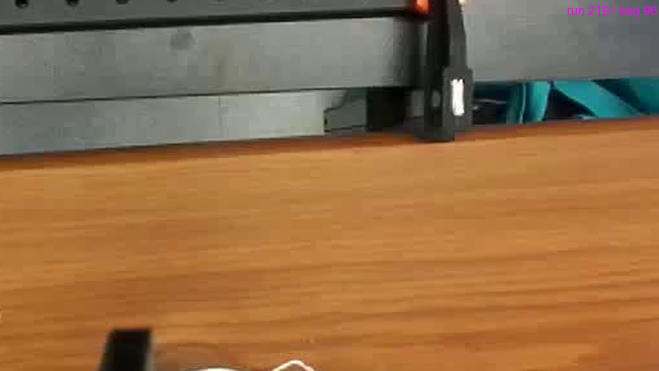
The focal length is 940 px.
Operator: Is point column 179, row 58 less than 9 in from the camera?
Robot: no
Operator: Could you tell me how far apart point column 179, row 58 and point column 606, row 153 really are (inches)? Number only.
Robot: 9.6
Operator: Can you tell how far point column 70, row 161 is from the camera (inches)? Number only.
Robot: 18.7
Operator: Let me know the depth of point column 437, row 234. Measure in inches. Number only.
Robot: 20.6
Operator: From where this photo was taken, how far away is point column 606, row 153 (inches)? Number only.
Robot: 21.5
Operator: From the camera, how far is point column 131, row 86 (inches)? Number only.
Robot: 19.6
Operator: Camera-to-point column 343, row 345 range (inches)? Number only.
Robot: 20.1
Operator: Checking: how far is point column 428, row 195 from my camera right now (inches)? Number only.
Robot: 20.5
